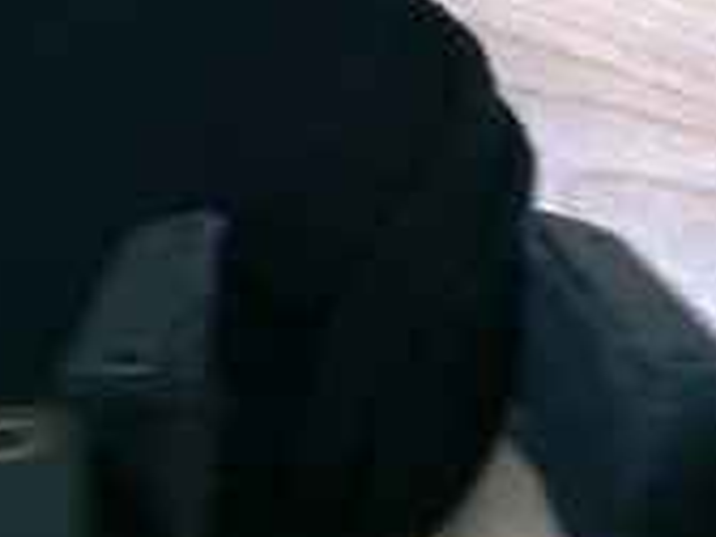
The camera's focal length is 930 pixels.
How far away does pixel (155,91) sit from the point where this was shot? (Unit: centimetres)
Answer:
11.4 cm.
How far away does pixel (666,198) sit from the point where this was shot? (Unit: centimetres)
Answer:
12.5 cm.
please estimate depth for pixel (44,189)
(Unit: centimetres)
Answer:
11.3 cm.
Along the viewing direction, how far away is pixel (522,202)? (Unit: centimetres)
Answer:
10.1 cm.
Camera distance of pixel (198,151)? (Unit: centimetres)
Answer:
11.0 cm.
